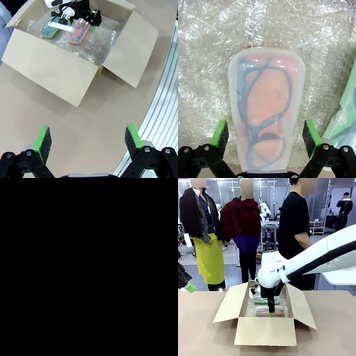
Quick one: depth of the desk at (41, 118)? [cm] Use a full sentence.
Answer: As far as I can tell, the desk at (41, 118) is 44.0 cm from the camera.
Work out how far the spot at (166, 134) is from the camera's viewpoint. [cm] Tell me briefly.
Answer: The spot at (166, 134) sits 55.4 cm from the camera.
In three-dimensional space, how far apart are the desk at (41, 118) and the spot at (159, 118)? [cm] Use a full sentence.
Answer: The desk at (41, 118) and the spot at (159, 118) sit about 51.6 cm from each other.
please estimate depth for the spot at (78, 154)
[cm] Use a full sentence.
Answer: The distance between the lens and the spot at (78, 154) is 41.7 cm.
What is the distance between the camera and the spot at (3, 13)? [cm] Use a full sentence.
Answer: The estimated depth of the spot at (3, 13) from the camera is 164.3 cm.
how far away is the spot at (8, 132) from the camera in this shot
[cm] Tell me briefly.
Answer: The scene depth at the spot at (8, 132) is 43.2 cm.
